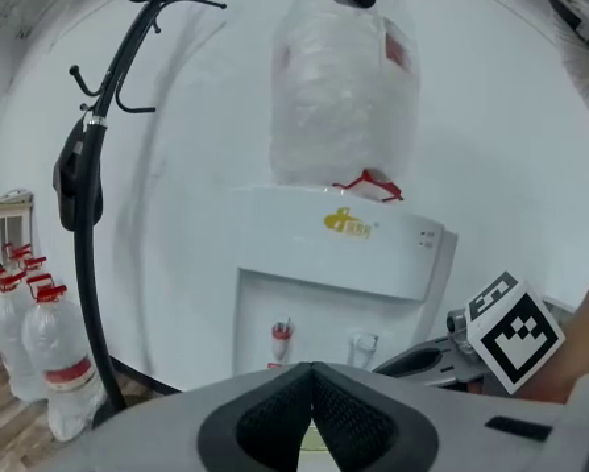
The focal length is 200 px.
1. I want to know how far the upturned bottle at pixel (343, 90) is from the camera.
~0.260 m
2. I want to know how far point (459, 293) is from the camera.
~0.463 m
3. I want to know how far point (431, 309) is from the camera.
~0.228 m
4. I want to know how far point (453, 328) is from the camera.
~0.156 m
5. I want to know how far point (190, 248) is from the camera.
~0.569 m
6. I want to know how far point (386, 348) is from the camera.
~0.256 m
